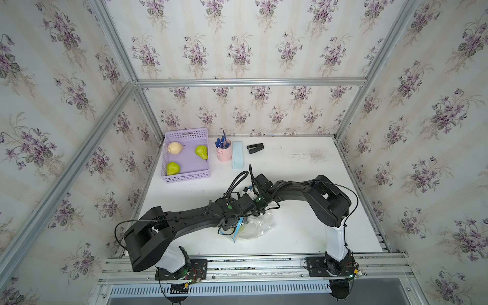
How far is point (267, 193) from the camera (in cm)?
74.6
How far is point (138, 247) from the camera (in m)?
0.43
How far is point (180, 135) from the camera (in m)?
1.16
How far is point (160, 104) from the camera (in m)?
1.07
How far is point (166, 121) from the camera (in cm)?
117.4
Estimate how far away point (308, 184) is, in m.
0.58
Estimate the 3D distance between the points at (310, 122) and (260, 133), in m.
0.33
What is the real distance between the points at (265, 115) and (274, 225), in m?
0.65
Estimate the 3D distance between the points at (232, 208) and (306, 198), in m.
0.24
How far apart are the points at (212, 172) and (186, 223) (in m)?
0.59
